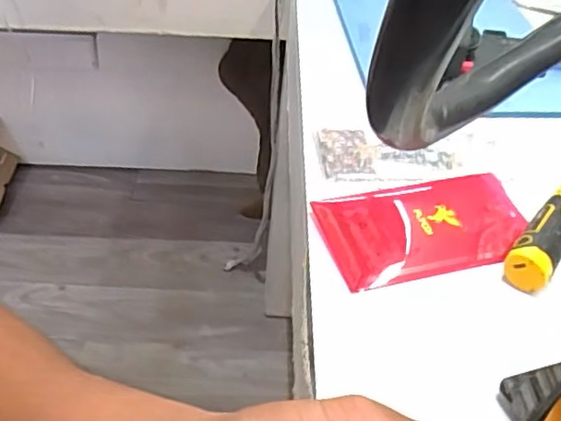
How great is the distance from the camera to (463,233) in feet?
1.536

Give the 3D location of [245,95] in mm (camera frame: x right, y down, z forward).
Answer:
(-85, -274, 1474)

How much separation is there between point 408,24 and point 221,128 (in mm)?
1524

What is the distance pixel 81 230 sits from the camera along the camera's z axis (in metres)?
1.516

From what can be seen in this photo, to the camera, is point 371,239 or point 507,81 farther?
point 371,239

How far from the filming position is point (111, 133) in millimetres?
1618

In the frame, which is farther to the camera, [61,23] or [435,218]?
[61,23]

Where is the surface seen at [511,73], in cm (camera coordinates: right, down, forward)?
(10.0, -5.9, 27.4)

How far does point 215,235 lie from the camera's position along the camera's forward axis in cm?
157.1

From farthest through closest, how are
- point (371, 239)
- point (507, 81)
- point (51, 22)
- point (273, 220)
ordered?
1. point (273, 220)
2. point (51, 22)
3. point (371, 239)
4. point (507, 81)

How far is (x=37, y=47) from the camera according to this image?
137.6 cm

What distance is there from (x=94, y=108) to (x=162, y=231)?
14.18 inches

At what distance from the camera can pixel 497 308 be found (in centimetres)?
44.7

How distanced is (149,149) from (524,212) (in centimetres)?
130.5

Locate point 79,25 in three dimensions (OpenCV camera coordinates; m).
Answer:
(-0.296, -0.272, 0.893)

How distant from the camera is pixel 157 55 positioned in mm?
1479

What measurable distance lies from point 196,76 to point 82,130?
0.341 meters

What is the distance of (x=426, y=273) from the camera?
44.5cm

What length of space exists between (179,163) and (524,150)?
1266 mm

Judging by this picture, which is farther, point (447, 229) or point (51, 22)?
point (51, 22)

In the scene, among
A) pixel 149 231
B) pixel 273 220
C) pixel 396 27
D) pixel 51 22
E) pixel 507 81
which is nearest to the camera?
pixel 396 27

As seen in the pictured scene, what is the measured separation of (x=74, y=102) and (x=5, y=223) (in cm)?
34.8

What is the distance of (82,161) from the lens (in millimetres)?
1664
